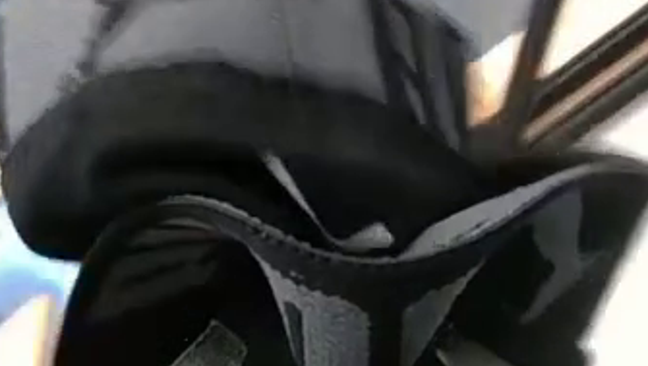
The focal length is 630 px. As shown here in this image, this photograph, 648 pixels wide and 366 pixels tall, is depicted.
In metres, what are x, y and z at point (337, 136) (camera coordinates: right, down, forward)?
(0.002, -0.006, 0.088)

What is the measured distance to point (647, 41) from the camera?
1.765 feet

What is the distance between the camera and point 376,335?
0.067 m

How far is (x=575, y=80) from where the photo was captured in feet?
1.822

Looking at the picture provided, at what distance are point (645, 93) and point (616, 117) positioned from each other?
2.9 cm

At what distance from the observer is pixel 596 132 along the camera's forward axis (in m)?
0.545

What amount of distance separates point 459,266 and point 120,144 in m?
0.044

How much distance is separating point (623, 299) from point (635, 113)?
0.170 metres

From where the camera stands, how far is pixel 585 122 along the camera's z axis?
54.0cm

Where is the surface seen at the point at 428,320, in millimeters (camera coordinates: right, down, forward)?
(11, 15, 69)

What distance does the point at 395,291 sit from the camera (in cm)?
6.5

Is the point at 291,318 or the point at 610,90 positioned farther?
the point at 610,90

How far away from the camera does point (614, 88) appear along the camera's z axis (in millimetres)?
532

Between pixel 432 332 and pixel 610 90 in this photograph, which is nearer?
pixel 432 332

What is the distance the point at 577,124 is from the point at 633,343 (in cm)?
19.0

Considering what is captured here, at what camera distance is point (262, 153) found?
83 millimetres

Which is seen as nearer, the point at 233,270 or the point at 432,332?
the point at 432,332
